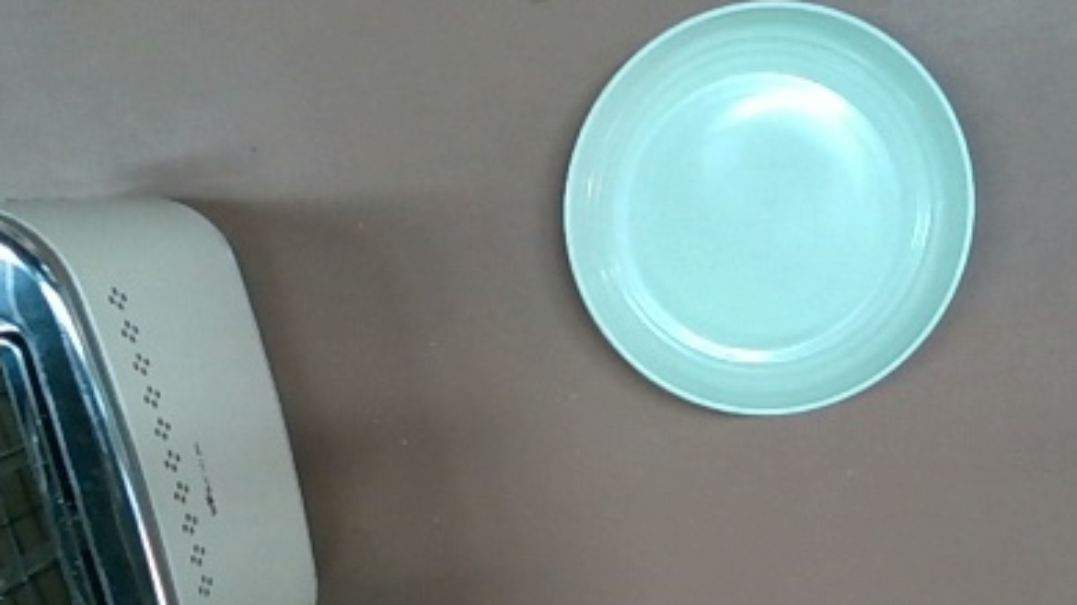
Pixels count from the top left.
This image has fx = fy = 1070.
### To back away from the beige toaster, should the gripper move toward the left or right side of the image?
right

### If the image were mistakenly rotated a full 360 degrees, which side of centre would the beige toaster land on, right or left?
left

